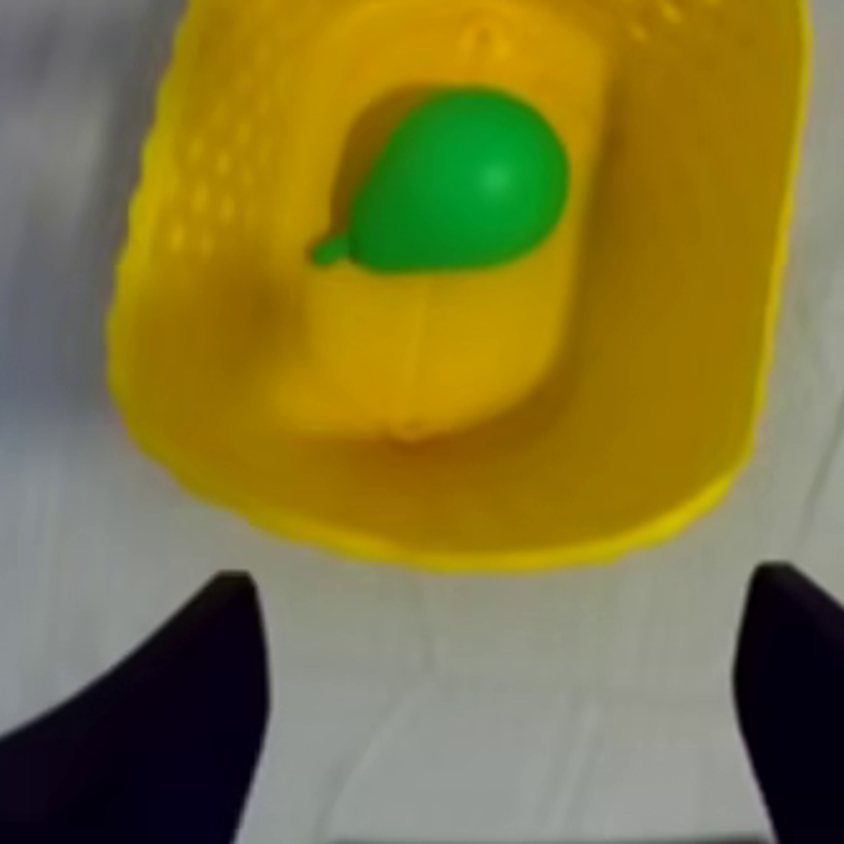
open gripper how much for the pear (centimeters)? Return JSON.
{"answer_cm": 6.3}
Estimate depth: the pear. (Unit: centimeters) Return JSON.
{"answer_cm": 31.5}
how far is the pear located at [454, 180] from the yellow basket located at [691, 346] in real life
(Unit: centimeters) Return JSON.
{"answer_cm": 9.7}
